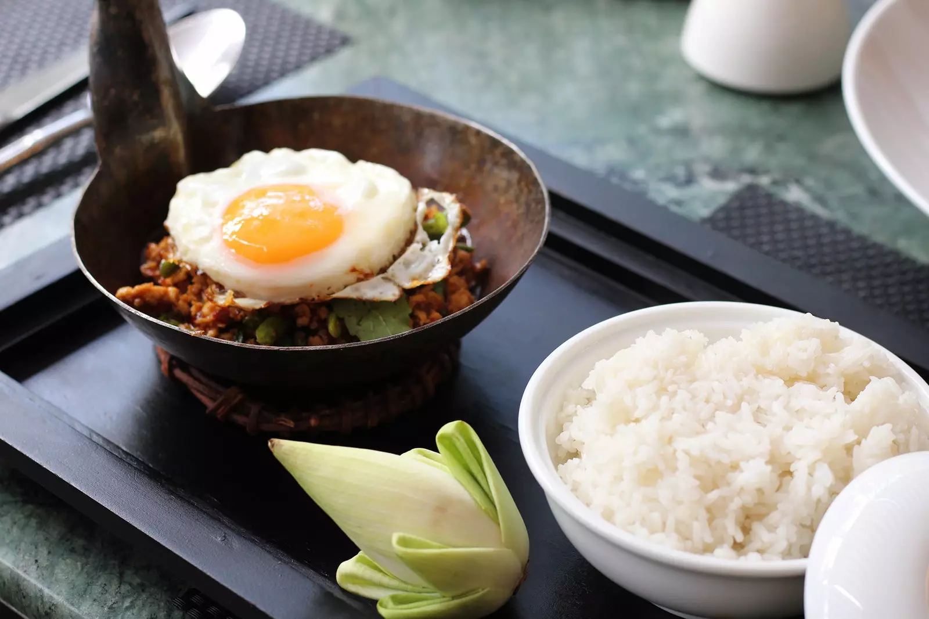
Before I go further, how long is the fried egg at 309,230?
1) 10.1 cm 2) 5.2 cm 3) 2.6 cm 4) 1.4 cm
=> 1) 10.1 cm
Before I go further, how long is the minced meat stir fry?
1) 21.4 cm 2) 12.0 cm 3) 38.2 cm
=> 2) 12.0 cm
Before I go further, how long is the woven rattan trivet?
1) 36.9 cm 2) 4.9 cm 3) 9.6 cm 4) 18.8 cm
=> 3) 9.6 cm
Before I go further, how long is the egg yolk?
1) 4.1 cm 2) 8.4 cm
=> 1) 4.1 cm
